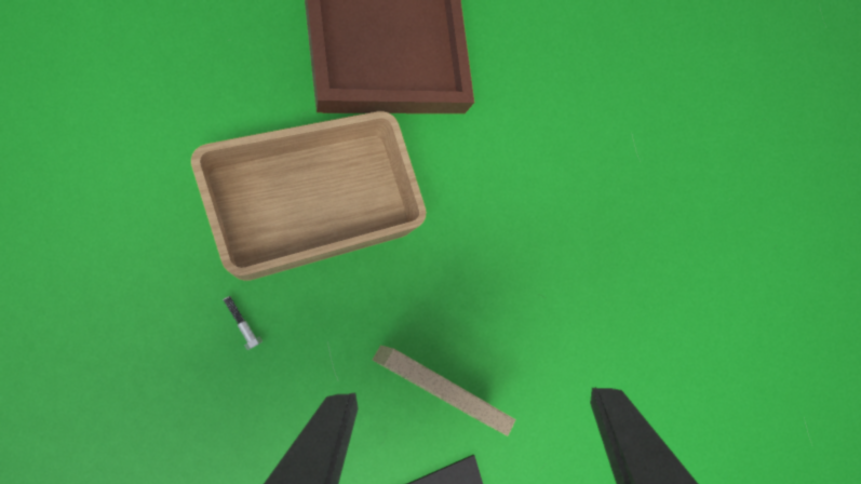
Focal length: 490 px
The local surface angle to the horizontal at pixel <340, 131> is 89°.
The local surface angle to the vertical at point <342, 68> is 90°.
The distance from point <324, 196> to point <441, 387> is 10 cm.
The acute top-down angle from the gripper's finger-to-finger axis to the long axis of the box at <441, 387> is 32°.
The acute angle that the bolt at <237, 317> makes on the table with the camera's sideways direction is 59°.
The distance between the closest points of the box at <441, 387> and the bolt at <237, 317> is 5 cm.
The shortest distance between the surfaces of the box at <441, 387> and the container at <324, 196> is 5 cm.
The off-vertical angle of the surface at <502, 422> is 90°.
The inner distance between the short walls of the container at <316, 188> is 8 cm.
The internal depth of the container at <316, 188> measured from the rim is 2 cm.
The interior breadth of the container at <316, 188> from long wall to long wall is 5 cm.
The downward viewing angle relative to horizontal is 72°.
